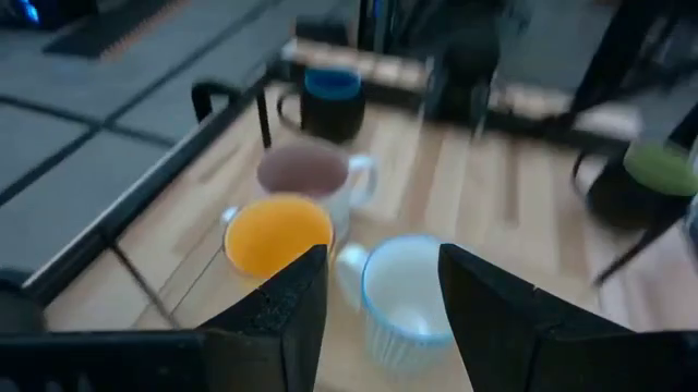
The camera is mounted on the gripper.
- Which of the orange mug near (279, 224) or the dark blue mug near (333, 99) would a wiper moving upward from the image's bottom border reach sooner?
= the orange mug
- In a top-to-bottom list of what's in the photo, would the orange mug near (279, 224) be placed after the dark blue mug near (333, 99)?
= yes
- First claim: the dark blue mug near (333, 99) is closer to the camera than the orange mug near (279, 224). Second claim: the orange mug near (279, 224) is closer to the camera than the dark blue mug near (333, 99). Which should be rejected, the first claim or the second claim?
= the first claim
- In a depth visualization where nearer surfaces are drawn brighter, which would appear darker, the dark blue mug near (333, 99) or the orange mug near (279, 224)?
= the dark blue mug
